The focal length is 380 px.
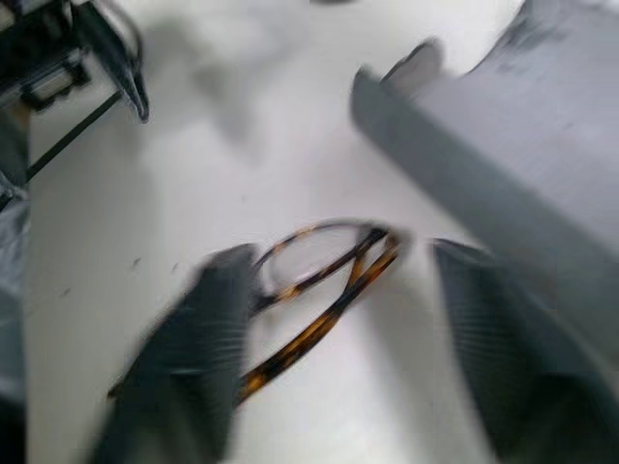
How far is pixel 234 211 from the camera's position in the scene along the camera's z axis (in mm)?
205

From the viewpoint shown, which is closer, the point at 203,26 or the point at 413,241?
the point at 413,241

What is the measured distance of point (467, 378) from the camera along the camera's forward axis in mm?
81

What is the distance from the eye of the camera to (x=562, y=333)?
63 mm

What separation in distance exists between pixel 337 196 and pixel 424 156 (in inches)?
1.85

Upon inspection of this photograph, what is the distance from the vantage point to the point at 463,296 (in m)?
0.085

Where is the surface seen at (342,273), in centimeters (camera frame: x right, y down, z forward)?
(1.6, 1.9, 16.9)

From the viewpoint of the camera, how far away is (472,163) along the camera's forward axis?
0.497ft

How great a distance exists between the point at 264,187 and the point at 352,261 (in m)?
0.069

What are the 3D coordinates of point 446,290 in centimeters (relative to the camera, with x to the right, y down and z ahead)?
(3.5, 1.5, 9.7)

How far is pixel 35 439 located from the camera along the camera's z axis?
0.540ft

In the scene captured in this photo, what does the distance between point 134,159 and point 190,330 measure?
8.31 inches

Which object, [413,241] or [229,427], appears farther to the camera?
[413,241]

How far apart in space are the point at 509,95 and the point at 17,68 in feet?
0.797

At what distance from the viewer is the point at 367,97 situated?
176 millimetres

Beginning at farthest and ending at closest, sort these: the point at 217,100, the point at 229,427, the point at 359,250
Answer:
the point at 217,100 → the point at 359,250 → the point at 229,427

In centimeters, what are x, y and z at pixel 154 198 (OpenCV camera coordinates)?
(-9.0, -1.9, 22.6)

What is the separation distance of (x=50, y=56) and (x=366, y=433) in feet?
0.707

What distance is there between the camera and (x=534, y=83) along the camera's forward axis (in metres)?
0.199

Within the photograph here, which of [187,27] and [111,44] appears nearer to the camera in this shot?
[111,44]

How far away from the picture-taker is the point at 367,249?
17.0cm

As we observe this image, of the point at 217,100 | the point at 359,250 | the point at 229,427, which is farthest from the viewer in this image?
the point at 217,100

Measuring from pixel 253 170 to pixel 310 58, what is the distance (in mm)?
99
